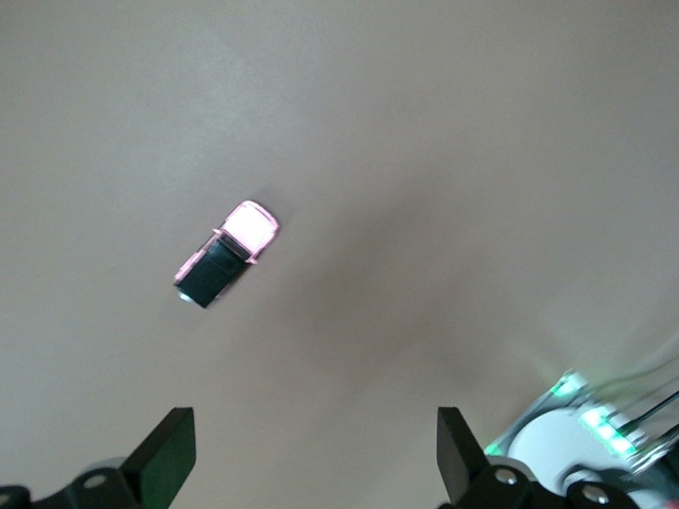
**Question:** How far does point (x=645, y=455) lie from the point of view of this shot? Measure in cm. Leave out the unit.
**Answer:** 53.0

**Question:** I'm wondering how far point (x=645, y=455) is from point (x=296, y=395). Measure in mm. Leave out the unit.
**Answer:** 460

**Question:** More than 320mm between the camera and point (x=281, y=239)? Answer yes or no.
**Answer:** Yes

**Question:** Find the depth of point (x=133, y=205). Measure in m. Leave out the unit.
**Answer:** 0.453

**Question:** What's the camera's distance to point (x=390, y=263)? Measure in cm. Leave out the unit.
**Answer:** 51.2

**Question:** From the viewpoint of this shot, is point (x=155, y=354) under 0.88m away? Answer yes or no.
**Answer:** Yes

